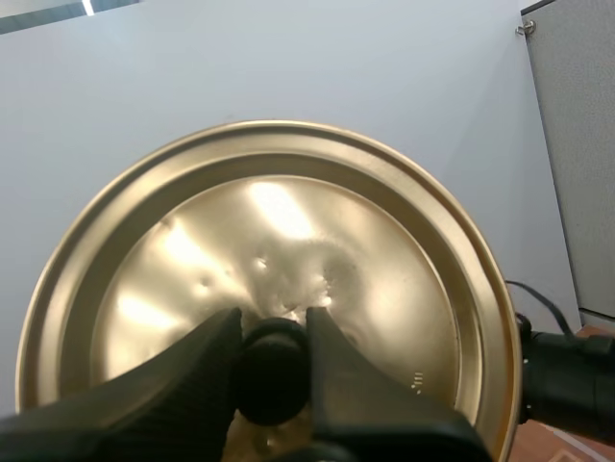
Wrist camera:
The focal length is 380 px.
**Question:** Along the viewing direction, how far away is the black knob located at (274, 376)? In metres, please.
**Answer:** Its depth is about 0.11 metres.

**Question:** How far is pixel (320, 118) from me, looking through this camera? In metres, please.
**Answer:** It's about 0.50 metres away.

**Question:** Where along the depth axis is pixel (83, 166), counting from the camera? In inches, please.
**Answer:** Maybe 16 inches.

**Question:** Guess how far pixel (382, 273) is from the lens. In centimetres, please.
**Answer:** Close to 14 centimetres.

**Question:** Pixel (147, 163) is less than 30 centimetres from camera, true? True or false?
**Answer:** True

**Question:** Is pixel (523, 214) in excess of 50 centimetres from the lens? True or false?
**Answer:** True

